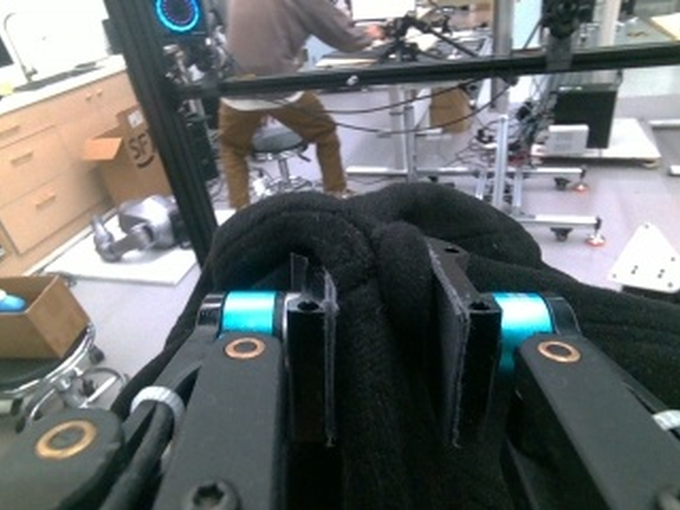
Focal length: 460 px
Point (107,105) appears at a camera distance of 292.8 cm.
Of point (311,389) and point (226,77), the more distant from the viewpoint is point (226,77).
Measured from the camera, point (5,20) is 271.7 cm away.
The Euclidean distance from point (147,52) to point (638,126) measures 287.9 cm.
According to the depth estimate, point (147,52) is 115.3 cm from the camera.
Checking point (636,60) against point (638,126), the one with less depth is point (636,60).
